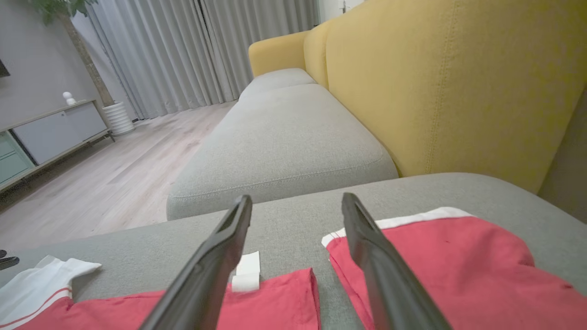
the shorts near x=435, y=256-to-yellow backrest near x=458, y=91 depth gap: 19.3 cm
estimated depth of the hem near x=275, y=298: 20.0 cm
depth to the surface at x=112, y=120: 267.9 cm
additional distance the surface at x=539, y=115 beyond the surface at x=109, y=299: 15.5 cm
the surface at x=80, y=42 distance to camera: 240.2 cm
spatial distance the yellow backrest near x=458, y=91 to the hem near x=275, y=298: 42.6 cm
depth to the surface at x=539, y=211: 26.5 cm
